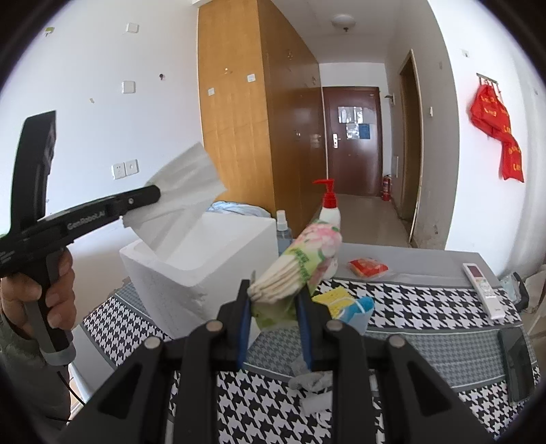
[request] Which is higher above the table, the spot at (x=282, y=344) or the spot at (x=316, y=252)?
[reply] spot at (x=316, y=252)
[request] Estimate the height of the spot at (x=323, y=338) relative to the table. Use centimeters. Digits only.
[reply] 19.5
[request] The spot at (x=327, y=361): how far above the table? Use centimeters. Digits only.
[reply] 19.4
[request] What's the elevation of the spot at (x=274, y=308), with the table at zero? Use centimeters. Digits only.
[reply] 18.8
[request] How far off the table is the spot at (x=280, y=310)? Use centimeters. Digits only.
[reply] 18.5
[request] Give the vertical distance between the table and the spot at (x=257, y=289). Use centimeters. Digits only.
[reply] 20.0
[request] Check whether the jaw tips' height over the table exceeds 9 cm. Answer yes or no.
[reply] Yes.
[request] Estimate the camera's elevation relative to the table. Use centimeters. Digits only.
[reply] 26.7
